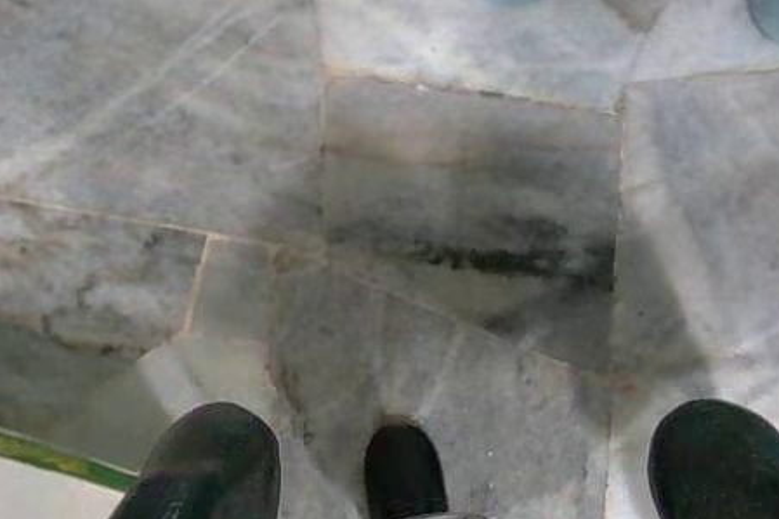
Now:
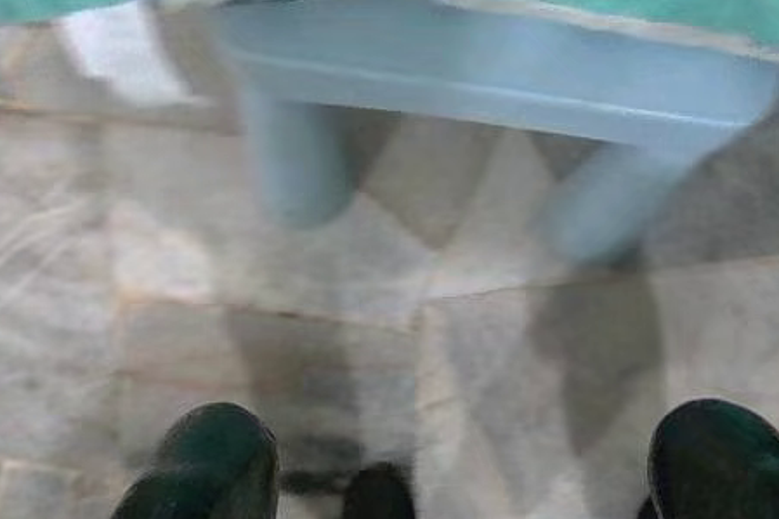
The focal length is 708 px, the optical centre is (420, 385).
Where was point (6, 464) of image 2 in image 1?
[210, 237]
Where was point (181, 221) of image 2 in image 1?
[388, 0]
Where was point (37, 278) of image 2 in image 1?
[246, 54]
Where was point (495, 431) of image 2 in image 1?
[696, 216]
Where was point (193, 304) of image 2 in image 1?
[397, 82]
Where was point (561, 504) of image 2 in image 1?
[762, 293]
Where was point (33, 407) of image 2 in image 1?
[238, 181]
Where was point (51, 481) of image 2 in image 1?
[253, 255]
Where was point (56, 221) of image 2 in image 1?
out of view
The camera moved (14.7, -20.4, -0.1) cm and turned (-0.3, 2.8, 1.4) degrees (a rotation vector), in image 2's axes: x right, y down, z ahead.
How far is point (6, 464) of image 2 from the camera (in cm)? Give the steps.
Match in image 1: (210, 237)
Lens distortion: small
With the camera's turn undone = (210, 237) rotated by (0.3, -2.8, -1.4) degrees = (168, 236)
Shift in y = 236 - 464 = -228 px
Pixels from centre = 236 - 385 = -149 px
Depth = (focal length * move down - pixels from centre * move ahead) / shift = (708 * (-20.4) - (-149) * (-0.1)) / (-228) = (-14443.2 - 14.9) / (-228) = -14458.1 / (-228) = 63.4 cm
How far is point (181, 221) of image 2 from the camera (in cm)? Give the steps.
Match in image 1: (388, 0)
Lens distortion: small
With the camera's turn undone = (388, 0) rotated by (0.3, -2.8, -1.4) degrees = (344, -5)
Shift in y = -5 - 221 = -226 px
Pixels from centre = -5 - 385 = -390 px
Depth = (focal length * move down - pixels from centre * move ahead) / shift = (708 * (-20.4) - (-390) * (-0.1)) / (-226) = (-14443.2 - 39) / (-226) = -14482.2 / (-226) = 64.1 cm
